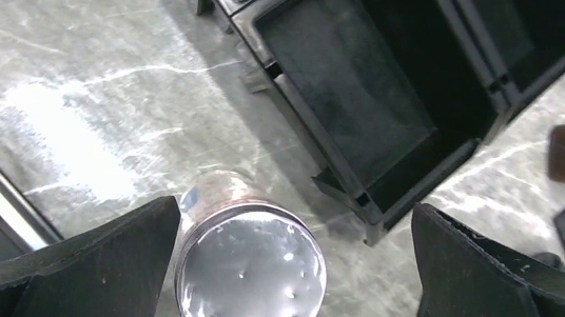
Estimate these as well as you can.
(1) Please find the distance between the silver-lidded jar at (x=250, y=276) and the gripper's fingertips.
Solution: 0.029m away.
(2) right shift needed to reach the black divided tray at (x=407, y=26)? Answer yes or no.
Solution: Yes.
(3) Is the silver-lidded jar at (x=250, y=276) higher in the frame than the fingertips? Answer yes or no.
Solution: No.
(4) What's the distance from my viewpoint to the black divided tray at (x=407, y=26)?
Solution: About 0.296m.
